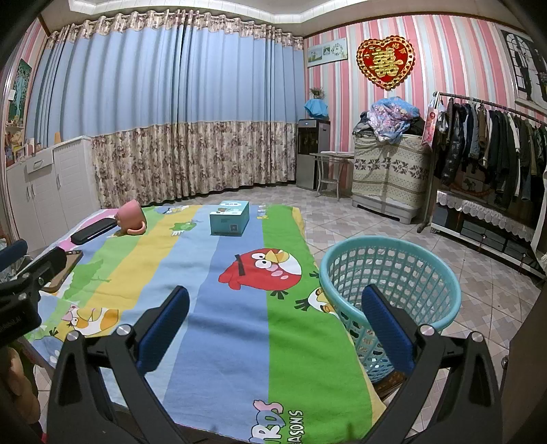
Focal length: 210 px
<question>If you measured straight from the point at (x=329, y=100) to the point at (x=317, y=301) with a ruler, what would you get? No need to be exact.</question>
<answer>It comes to 3.1 meters.</answer>
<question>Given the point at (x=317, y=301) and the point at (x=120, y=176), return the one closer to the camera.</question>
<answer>It's the point at (x=317, y=301).</answer>
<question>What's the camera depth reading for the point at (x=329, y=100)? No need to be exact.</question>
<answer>I'd say 2.6 meters.</answer>
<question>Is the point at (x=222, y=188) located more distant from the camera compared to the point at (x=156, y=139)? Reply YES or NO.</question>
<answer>YES</answer>
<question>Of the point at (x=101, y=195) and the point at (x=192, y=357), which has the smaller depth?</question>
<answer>The point at (x=192, y=357) sits closer.</answer>
